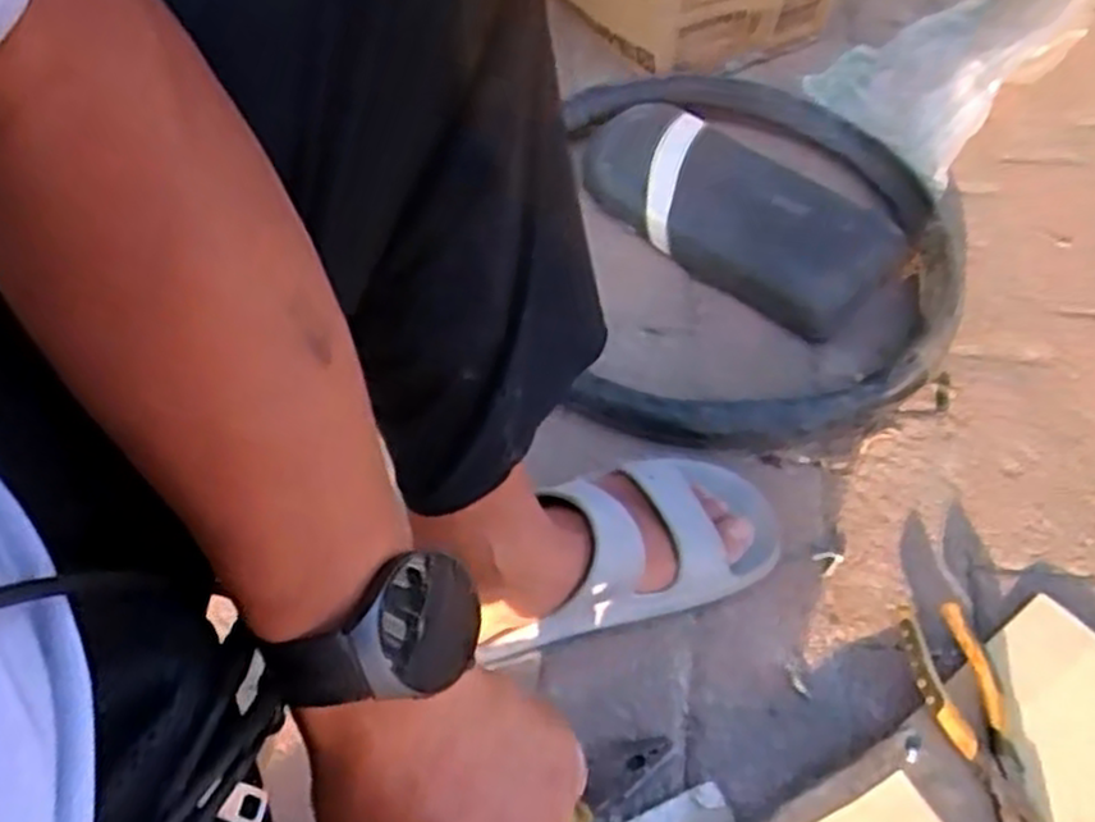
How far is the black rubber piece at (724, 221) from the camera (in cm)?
85.4
